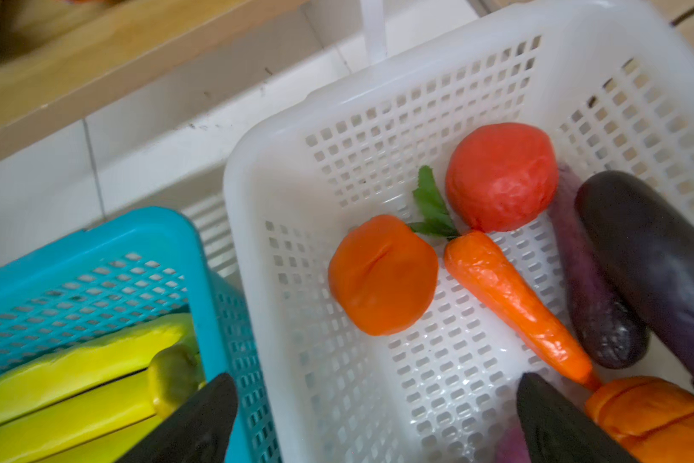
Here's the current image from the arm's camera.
**Question:** If a tag for the gripper must sit beside it facing away from the carrot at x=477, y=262, should it go on the gripper's right or left side?
**Answer:** Left.

**Question:** If the camera turned toward the carrot and badly overshot, from which edge of the view would the carrot leave, left or right?
**Answer:** Left.

**Question:** If your eyes travel down the frame, which of the red tomato at x=502, y=170 or the carrot is the final one they meet?
**Answer:** The carrot.

**Question:** Measuring how far the dark eggplant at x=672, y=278 is from the red tomato at x=502, y=170, with the tape's end hooked on the dark eggplant, which way does the tape run across the photo: right or left?
**Answer:** Left.

**Question:** If this photo were mirrored by mistake, on which side of the dark eggplant would the red tomato at x=502, y=170 appear, right or left?
**Answer:** Right.

